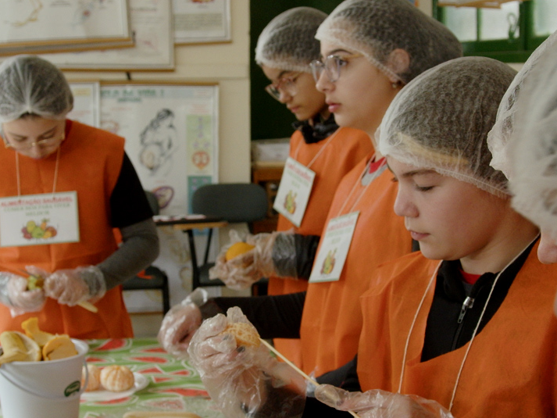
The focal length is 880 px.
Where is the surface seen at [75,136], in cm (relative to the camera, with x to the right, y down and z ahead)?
(-84, -30, 363)

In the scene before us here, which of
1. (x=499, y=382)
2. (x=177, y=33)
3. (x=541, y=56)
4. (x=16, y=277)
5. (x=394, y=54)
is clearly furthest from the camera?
(x=177, y=33)

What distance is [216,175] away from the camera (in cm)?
654

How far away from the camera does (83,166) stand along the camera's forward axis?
11.7 feet

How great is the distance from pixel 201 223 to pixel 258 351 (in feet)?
12.8

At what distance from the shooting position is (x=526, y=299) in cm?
170

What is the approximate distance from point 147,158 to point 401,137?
4.77 metres

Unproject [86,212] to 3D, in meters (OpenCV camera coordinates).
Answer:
(-0.78, 0.01, 3.57)

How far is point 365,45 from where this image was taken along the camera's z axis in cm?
275

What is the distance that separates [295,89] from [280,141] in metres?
3.91

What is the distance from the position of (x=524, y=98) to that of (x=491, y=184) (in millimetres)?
768

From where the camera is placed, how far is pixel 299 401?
1.91 meters

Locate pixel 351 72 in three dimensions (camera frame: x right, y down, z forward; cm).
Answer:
(23, -43, 279)

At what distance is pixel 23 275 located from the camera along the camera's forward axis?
3.43m

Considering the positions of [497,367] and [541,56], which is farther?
[497,367]

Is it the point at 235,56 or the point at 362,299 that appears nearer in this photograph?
the point at 362,299

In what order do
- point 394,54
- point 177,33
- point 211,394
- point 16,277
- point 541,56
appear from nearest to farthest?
point 541,56, point 211,394, point 394,54, point 16,277, point 177,33

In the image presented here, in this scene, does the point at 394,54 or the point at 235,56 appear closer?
the point at 394,54

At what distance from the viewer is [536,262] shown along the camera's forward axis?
68.2 inches

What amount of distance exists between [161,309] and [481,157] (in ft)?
16.1

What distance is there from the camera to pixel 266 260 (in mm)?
3338

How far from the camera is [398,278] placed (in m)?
2.08

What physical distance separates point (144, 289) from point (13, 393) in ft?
13.3
